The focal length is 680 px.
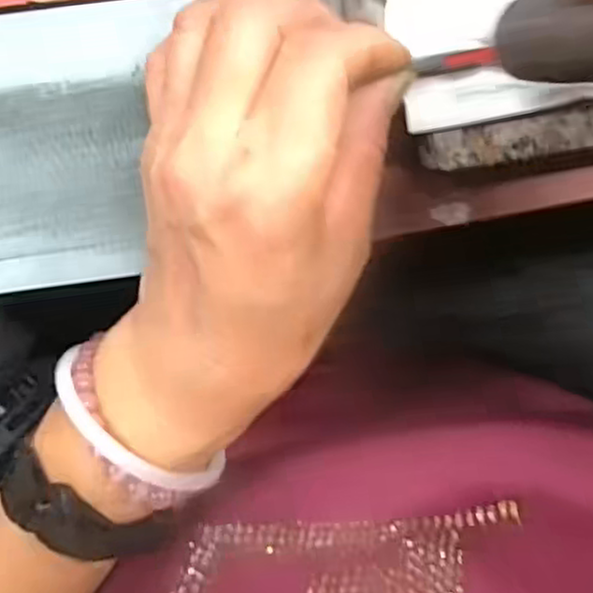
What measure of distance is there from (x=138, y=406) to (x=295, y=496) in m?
0.092

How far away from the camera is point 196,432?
21.4cm

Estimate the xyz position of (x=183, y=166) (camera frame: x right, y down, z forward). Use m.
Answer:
(-0.030, -0.035, 0.174)

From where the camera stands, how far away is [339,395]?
328 mm

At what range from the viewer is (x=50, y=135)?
0.705 feet

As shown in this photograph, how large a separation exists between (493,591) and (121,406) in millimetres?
131

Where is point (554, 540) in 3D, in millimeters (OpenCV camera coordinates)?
(83, 76, 256)

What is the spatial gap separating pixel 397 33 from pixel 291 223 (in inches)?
3.12

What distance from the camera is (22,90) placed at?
20.8 cm

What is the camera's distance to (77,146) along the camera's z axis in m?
0.217

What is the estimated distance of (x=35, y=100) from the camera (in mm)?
210

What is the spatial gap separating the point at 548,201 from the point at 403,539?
0.423ft

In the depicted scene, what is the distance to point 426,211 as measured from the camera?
25.1 centimetres

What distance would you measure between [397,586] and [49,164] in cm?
18.2

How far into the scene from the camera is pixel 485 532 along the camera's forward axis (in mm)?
263

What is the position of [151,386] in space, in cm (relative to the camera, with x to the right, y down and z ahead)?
(-4.5, 2.6, 21.2)

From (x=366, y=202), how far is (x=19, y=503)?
0.150m

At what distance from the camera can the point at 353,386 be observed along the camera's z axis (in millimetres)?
332
